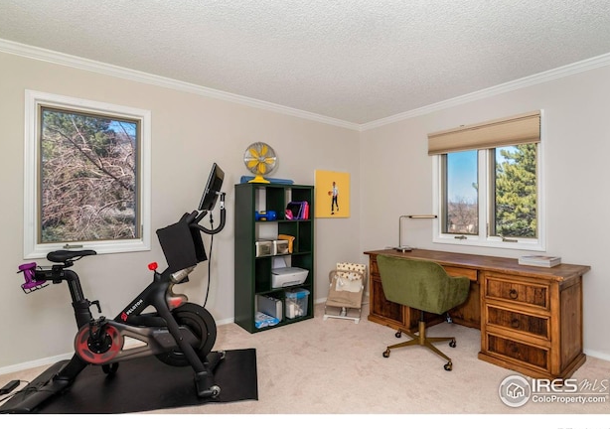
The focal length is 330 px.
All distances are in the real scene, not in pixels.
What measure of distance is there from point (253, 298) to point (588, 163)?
3.15 meters

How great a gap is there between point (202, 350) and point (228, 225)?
1.37 meters

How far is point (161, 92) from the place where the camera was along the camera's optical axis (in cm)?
305

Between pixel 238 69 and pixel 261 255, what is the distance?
5.77 feet

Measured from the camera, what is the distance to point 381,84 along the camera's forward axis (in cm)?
317

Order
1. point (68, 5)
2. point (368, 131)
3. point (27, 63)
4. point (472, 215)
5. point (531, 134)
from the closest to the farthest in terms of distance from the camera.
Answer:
point (68, 5)
point (27, 63)
point (531, 134)
point (472, 215)
point (368, 131)

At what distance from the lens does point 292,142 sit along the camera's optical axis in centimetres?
395

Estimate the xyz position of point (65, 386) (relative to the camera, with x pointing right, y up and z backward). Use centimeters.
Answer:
(-157, -112, -211)

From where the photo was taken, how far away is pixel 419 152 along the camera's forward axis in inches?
154

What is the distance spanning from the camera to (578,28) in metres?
2.19

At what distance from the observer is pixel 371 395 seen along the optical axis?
2122 mm

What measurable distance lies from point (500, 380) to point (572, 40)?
2494 millimetres

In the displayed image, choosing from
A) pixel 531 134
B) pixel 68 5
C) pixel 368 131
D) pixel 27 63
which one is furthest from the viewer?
pixel 368 131

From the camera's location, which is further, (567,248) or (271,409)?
(567,248)

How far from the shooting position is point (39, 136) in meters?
2.55

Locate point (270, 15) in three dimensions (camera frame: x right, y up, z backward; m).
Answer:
(-0.22, 1.26, -2.05)

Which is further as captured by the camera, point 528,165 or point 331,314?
point 331,314

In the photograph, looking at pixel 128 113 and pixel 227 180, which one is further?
pixel 227 180

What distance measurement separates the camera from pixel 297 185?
3.61 metres

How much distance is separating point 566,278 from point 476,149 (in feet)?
5.18

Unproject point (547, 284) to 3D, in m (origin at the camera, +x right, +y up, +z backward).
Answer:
(1.73, -0.50, -2.33)

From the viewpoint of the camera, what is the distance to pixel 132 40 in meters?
2.35

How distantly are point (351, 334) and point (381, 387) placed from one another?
976 millimetres
